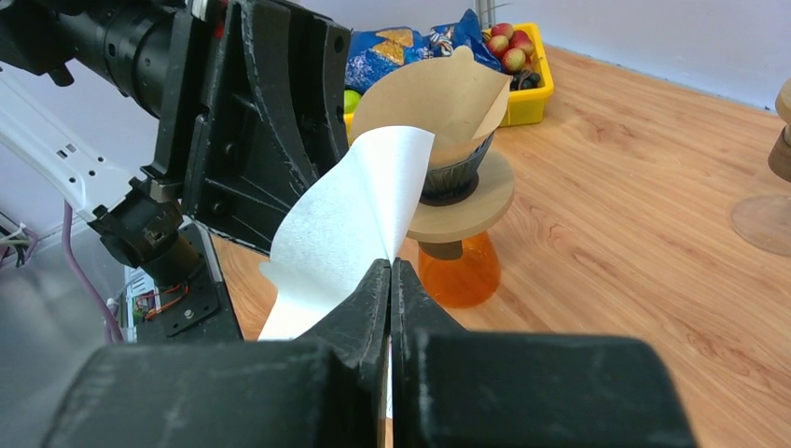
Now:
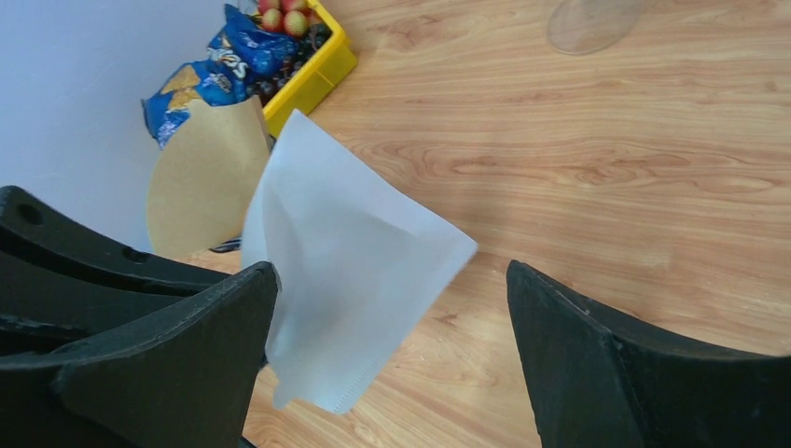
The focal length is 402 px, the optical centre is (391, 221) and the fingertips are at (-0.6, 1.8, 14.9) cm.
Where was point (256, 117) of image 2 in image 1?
[498, 91]
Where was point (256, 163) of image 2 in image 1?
[462, 126]
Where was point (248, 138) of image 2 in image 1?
[477, 103]
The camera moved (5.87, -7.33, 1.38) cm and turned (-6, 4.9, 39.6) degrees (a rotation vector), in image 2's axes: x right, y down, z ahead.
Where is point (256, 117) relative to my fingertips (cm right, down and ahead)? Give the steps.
In image 1: (498, 91)
Lens distortion: small
With the camera's turn undone = (498, 91) rotated by (6, -4.9, -39.6) degrees = (344, 18)
Disparity in y = 18 - 117 = -99 px
Pixels from centre = 18 - 221 = -203 px
Depth = (focal length * move down - pixels from centre * move ahead) / disparity = (402 * (-7.33) - (-203) * 1.38) / (-99) = (-2946.66 - (-280.14)) / (-99) = -2666.52 / (-99) = 26.9 cm
Right of the camera ~ -9.2 cm
Down from the camera ~ -7.1 cm
Offset = (right, down, depth) - fingertips = (-9.2, -7.1, 26.9) - (-0.6, 1.8, 14.9) = (-8.6, -8.9, 12.0) cm
Between the fingers? no
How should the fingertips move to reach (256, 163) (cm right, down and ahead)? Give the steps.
In image 1: (462, 126)
Lens distortion: small
With the camera's turn undone = (462, 126) rotated by (6, -4.9, -39.6) degrees = (338, 71)
Disparity in y = 71 - 163 = -92 px
Pixels from centre = 71 - 221 = -150 px
Depth = (focal length * move down - pixels from centre * move ahead) / disparity = (402 * (-7.33) - (-150) * 1.38) / (-92) = (-2946.66 - (-207)) / (-92) = -2739.66 / (-92) = 29.8 cm
Right of the camera = (x - centre x) * depth / focal length = (256 - 391) * 29.8 / 402 = -10.0 cm
Down from the camera = (y - centre y) * depth / focal length = (163 - 221) * 29.8 / 402 = -4.3 cm
Offset = (right, down, depth) - fingertips = (-10.0, -4.3, 29.8) - (-0.6, 1.8, 14.9) = (-9.4, -6.1, 14.9) cm
Between the fingers? no
